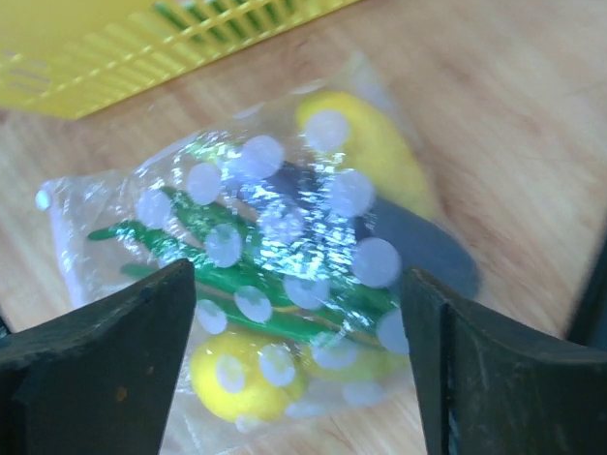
Query: How much do the fingers need to go left or right to get in line with the yellow basket at (50, 52)? Answer in meters.
Result: left by 0.170
Query: How much more forward travel do the fingers need to be level with the yellow basket at (50, 52)? Answer in meters.
Result: 0.180
